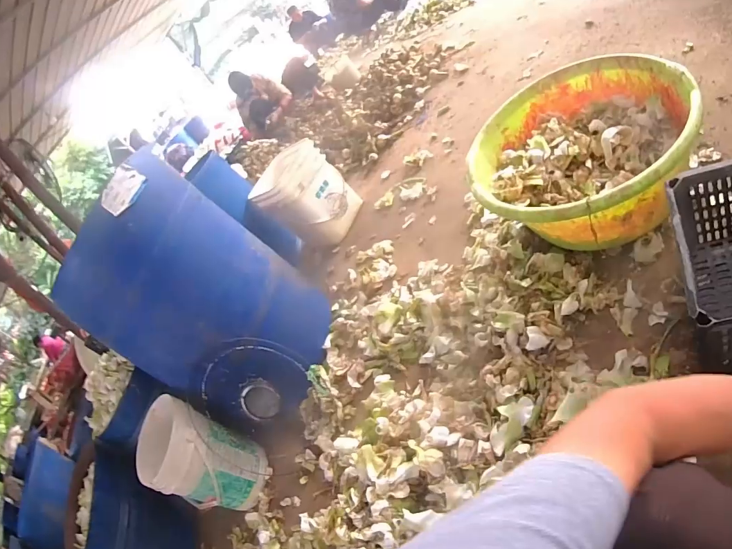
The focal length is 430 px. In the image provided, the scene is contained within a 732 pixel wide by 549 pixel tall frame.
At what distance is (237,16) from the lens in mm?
10653

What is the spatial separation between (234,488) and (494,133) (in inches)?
50.19

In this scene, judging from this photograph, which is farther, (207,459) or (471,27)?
(471,27)

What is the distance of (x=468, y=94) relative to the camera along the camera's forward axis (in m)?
1.77

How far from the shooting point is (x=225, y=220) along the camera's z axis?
1210mm

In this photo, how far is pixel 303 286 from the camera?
4.567 ft

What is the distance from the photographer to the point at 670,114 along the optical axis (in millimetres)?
804

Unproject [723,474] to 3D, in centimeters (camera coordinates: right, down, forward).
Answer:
(54.8, 34.7, 45.4)

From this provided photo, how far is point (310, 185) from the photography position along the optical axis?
156.6 cm

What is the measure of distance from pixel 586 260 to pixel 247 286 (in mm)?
876

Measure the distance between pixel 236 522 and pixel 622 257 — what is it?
4.596ft

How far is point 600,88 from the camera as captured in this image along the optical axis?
96.7cm

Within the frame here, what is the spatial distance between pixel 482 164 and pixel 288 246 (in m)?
1.05

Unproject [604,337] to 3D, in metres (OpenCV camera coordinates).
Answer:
(0.472, 0.133, 0.758)

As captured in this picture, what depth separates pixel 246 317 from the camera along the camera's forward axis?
1161mm

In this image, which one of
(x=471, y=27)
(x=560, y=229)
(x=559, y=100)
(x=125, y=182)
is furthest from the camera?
(x=471, y=27)

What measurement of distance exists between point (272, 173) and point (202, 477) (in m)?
1.12

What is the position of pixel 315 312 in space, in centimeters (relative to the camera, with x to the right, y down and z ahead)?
(-15.7, 11.6, 130.7)

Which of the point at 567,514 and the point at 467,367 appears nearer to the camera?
the point at 567,514

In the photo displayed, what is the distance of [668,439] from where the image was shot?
0.781 ft

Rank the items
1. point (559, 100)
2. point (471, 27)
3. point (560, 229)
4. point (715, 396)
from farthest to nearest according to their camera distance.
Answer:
point (471, 27) → point (559, 100) → point (560, 229) → point (715, 396)

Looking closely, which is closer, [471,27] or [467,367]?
[467,367]

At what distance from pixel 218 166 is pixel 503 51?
1.46 metres
